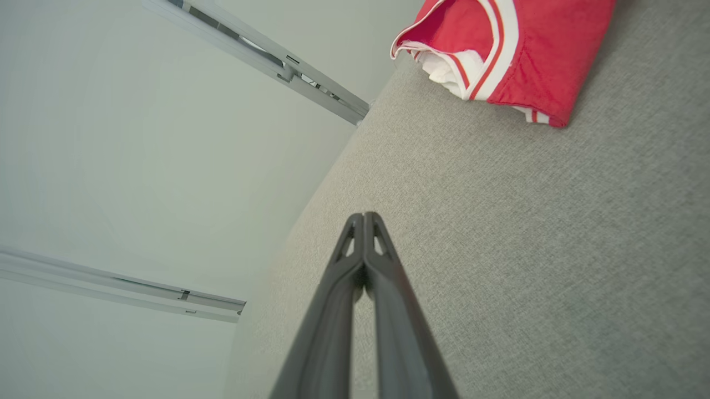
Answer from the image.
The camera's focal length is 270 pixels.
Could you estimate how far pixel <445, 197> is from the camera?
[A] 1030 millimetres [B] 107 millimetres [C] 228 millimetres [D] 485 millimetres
[C] 228 millimetres
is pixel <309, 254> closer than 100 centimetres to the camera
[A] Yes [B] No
[A] Yes
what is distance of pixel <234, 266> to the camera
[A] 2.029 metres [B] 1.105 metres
[B] 1.105 metres
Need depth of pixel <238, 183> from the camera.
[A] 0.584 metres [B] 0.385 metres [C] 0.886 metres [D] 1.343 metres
[C] 0.886 metres
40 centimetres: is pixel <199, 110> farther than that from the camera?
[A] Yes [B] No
[A] Yes
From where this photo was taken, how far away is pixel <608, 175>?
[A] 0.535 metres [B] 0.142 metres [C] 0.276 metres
[B] 0.142 metres
